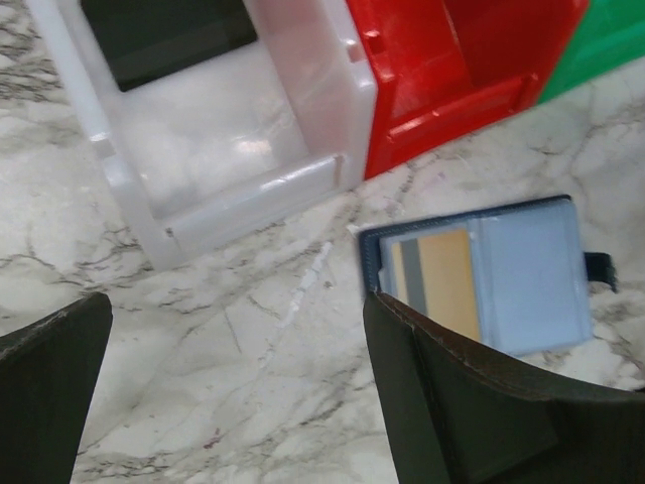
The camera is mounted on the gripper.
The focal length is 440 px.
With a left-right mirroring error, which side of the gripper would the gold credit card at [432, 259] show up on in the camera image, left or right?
left
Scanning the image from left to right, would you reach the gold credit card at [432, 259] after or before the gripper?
after
